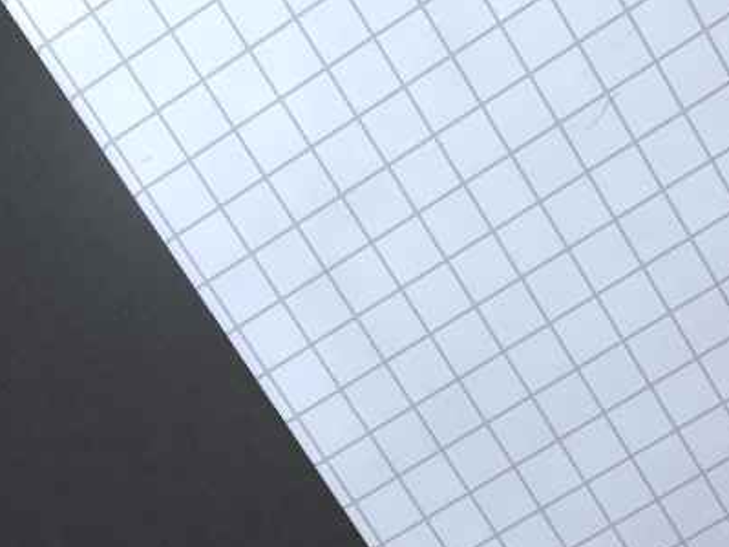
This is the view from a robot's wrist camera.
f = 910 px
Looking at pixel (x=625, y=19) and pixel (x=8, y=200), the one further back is pixel (x=8, y=200).
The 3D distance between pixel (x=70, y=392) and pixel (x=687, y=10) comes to 815 mm.
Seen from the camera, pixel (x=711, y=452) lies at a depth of 221 mm.
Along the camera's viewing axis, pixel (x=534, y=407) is 227 mm out.
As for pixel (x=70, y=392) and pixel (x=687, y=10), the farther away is pixel (x=70, y=392).
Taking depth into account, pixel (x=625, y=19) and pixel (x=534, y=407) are 97 mm apart.
